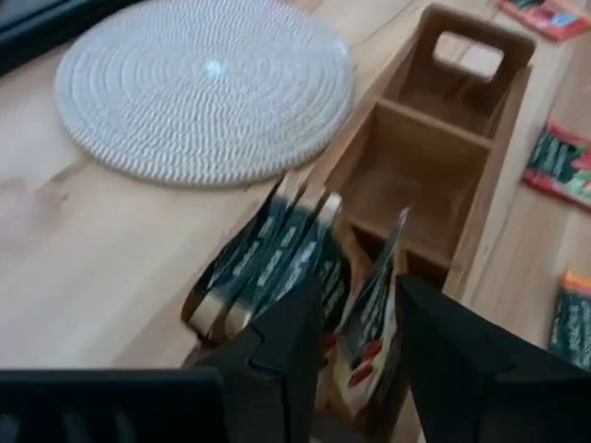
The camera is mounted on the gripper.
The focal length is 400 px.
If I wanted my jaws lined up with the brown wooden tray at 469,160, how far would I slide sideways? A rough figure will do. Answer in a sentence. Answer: The lateral shift required before the jaws line up with the brown wooden tray at 469,160 is 7 cm to the right.
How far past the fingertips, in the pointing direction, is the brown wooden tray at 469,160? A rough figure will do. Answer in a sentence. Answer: The remaining forward travel before the fingers are even with the brown wooden tray at 469,160 is 11 cm.
